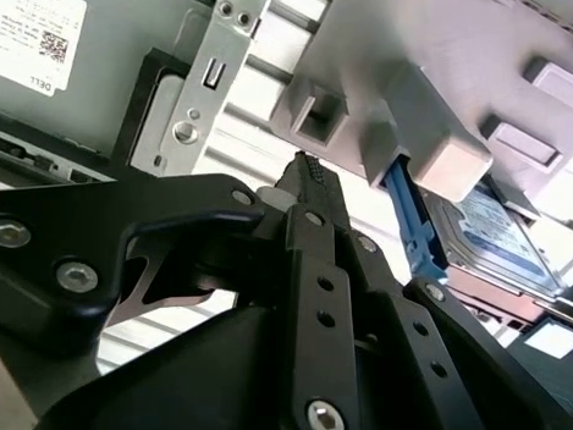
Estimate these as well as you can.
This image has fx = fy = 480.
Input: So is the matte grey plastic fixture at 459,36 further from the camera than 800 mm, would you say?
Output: No
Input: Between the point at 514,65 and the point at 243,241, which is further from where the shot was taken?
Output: Between the point at 243,241 and the point at 514,65, the greater distance from the camera belongs to the point at 514,65.
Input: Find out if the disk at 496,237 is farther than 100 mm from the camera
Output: Yes
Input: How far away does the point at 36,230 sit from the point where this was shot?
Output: The point at 36,230 lies at roughly 77 mm from the camera.
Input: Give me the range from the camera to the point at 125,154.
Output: From where the picture was taken, the point at 125,154 is about 196 mm away.
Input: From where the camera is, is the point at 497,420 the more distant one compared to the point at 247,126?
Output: No
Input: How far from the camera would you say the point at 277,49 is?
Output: The distance from the camera to the point at 277,49 is 338 mm.
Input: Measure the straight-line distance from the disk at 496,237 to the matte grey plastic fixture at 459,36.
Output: Measured in 3D, the distance from the disk at 496,237 to the matte grey plastic fixture at 459,36 is 138 mm.
